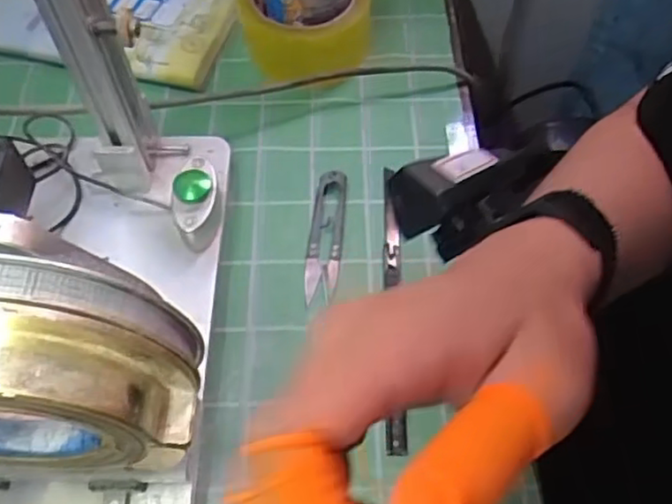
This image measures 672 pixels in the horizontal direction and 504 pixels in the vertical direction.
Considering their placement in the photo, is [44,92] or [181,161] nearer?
[181,161]

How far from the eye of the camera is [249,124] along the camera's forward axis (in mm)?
493

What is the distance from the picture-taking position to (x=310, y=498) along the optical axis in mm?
170

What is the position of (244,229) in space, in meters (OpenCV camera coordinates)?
(-0.062, -0.015, 0.446)

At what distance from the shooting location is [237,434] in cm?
37.4

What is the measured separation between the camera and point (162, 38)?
0.52 metres

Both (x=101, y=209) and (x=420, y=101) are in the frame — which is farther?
(x=420, y=101)

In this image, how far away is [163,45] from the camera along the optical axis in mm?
515

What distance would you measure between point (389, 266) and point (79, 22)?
22.8cm

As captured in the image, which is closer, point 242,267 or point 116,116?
point 116,116

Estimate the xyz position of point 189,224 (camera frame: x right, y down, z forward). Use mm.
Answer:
(-88, -17, 397)

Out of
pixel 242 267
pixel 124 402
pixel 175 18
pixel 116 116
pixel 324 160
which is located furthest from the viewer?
pixel 175 18

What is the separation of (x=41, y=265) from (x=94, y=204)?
24.2 cm

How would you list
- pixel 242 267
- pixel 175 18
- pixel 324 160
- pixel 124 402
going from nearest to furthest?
pixel 124 402 < pixel 242 267 < pixel 324 160 < pixel 175 18

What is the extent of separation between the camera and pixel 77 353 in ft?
0.68

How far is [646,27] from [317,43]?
33.6 cm

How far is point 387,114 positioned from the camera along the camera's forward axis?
19.54 inches

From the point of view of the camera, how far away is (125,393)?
0.712 ft

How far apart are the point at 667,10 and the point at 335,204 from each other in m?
0.37

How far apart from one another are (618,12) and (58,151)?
1.766ft

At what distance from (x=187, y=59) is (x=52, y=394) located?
366 mm

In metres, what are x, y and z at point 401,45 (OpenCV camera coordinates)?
(0.052, -0.165, 0.527)

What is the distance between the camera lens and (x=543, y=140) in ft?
1.73
